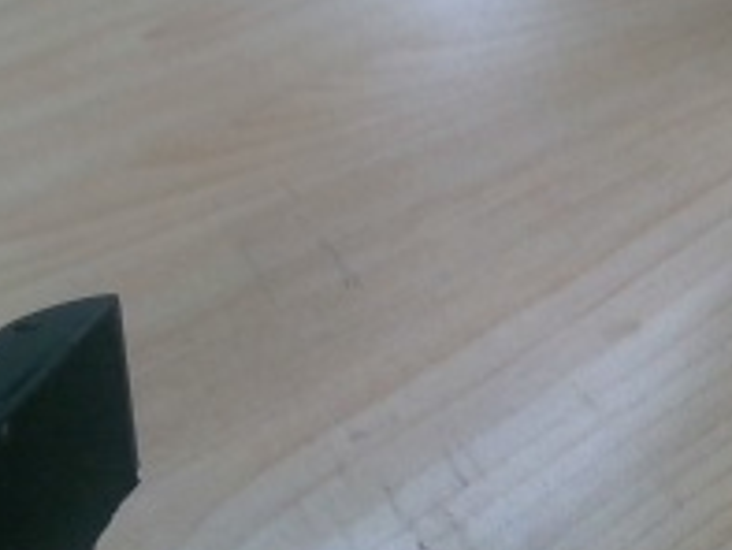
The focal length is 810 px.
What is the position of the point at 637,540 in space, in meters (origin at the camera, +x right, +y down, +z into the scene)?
(0.060, 0.059, 0.176)

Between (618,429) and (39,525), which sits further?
(618,429)

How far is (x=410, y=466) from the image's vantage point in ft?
0.623

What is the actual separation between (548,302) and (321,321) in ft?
0.197

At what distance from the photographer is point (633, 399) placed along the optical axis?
7.69 inches

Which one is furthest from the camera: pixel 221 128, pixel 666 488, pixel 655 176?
pixel 221 128

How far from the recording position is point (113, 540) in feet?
0.607

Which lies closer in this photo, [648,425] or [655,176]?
[648,425]

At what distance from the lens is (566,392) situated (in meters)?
0.197

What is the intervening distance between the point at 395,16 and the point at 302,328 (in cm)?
12.6

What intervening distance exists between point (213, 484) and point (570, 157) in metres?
0.138

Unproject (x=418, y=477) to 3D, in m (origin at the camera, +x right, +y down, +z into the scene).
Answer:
(0.012, 0.047, 0.188)

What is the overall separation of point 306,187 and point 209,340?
0.055m

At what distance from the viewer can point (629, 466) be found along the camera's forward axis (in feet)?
0.610

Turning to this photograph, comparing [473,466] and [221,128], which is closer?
[473,466]

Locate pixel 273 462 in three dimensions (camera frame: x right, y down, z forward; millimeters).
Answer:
(-22, 45, 193)

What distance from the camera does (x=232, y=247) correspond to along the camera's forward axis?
0.750ft

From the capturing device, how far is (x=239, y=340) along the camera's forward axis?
0.212 meters

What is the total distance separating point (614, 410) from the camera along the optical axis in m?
0.194

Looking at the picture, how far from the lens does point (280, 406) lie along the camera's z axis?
0.201 m

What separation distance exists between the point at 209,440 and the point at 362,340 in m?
0.045

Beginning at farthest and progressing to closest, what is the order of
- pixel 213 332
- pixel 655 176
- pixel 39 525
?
pixel 655 176
pixel 213 332
pixel 39 525

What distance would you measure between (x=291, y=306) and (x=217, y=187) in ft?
0.159
